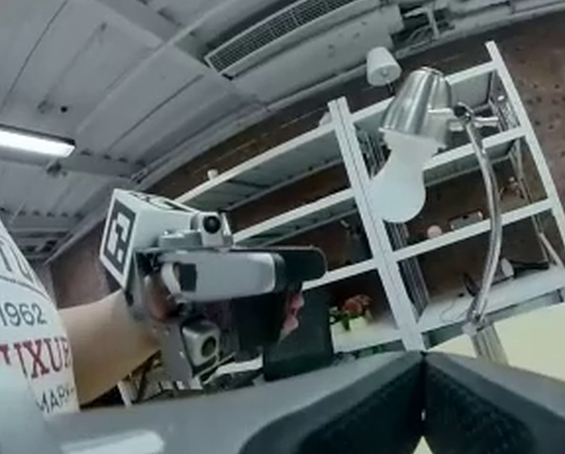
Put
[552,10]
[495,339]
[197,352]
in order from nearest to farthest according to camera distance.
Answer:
[495,339]
[197,352]
[552,10]

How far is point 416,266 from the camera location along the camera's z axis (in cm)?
192.2

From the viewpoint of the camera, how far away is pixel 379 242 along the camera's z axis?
1.523 m

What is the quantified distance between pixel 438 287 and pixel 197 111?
2.758 metres

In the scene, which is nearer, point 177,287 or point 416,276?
point 177,287

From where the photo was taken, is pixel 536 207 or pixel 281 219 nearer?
pixel 536 207

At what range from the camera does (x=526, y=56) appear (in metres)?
1.478

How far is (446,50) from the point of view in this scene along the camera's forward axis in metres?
1.853

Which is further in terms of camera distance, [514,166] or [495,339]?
[514,166]

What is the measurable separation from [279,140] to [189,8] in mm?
1245

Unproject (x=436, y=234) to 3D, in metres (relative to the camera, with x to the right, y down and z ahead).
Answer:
(0.795, 0.050, 1.420)

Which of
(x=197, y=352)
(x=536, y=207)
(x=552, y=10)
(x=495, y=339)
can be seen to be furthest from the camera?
(x=552, y=10)

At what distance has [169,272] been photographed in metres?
0.235

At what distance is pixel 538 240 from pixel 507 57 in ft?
4.809

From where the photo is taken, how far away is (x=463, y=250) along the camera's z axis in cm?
180.4

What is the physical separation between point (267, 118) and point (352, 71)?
91.2 cm

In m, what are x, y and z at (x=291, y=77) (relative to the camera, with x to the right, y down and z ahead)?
(0.002, -1.138, 2.229)

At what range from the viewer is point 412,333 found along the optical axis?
1423mm

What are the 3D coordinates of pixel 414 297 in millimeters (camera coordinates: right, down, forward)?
(757, 443, 1635)

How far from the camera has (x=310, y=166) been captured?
90.86 inches

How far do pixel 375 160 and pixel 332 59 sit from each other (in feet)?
2.771

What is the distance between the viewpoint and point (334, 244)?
7.707ft

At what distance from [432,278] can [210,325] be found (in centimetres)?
202.6
